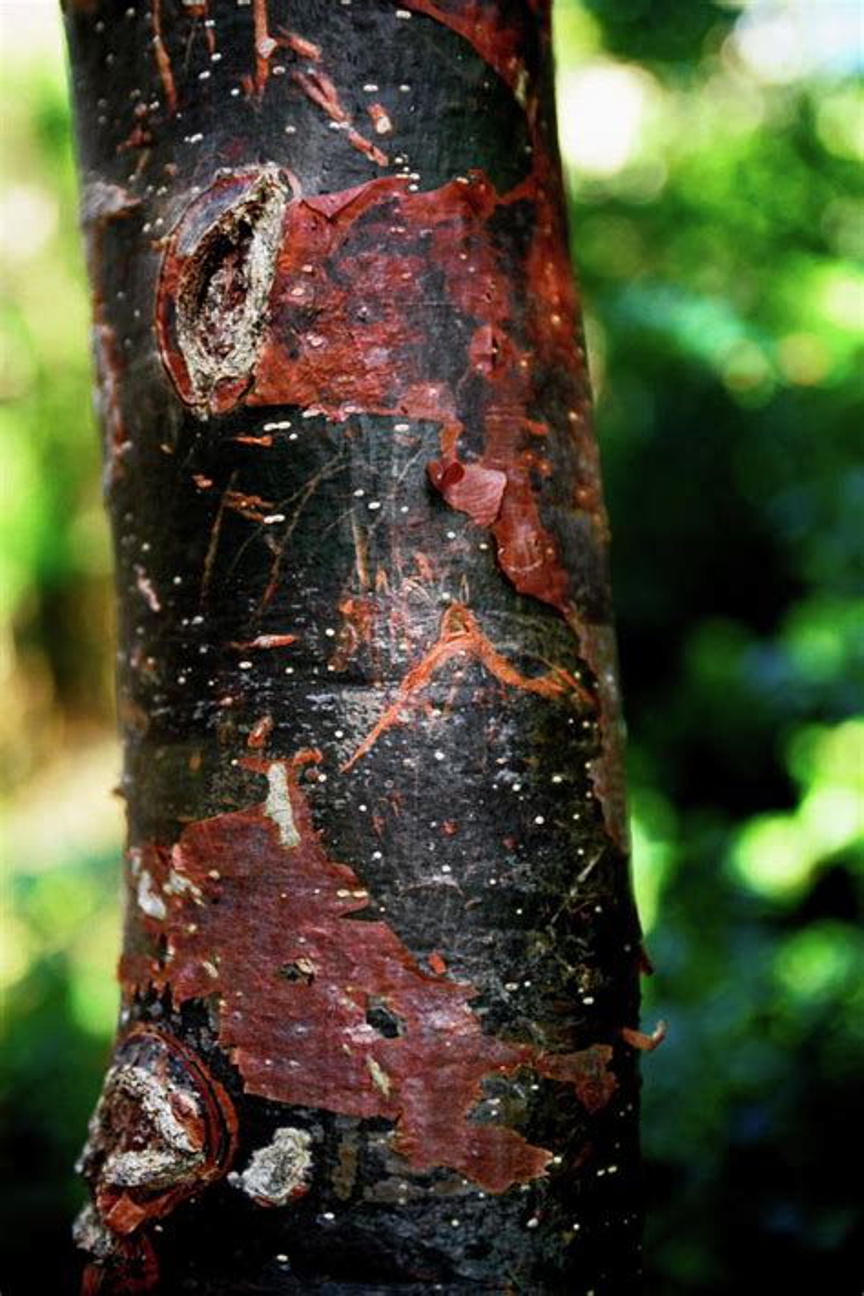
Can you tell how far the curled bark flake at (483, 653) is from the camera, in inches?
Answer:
18.6 in
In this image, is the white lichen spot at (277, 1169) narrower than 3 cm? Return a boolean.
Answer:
true
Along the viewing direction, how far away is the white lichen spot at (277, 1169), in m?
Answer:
0.461 m
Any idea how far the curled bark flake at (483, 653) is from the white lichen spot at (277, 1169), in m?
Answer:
0.127 m
